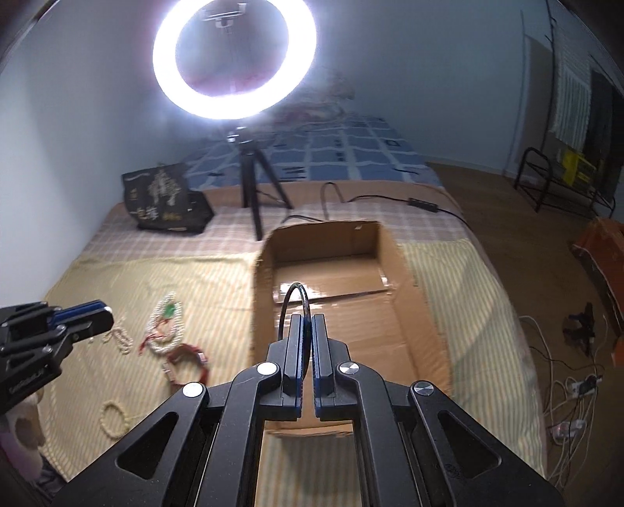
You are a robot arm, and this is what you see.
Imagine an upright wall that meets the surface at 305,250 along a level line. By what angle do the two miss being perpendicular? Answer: 81°.
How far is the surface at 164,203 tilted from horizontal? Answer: 71°.
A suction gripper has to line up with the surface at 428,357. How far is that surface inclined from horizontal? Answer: 81°.
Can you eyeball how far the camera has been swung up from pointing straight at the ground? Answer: 48°.
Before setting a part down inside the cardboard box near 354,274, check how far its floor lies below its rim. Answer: 5 cm.
